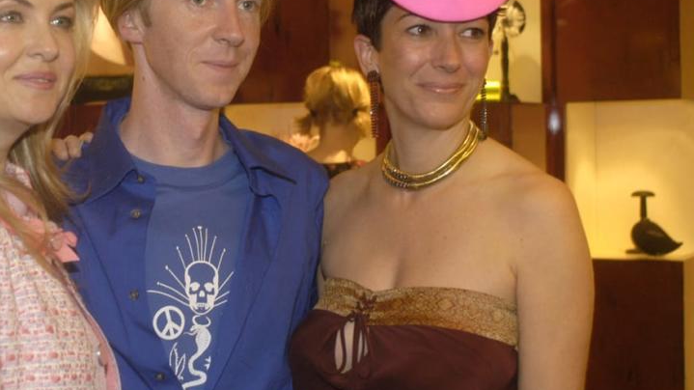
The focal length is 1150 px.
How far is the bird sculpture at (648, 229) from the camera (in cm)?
578.9
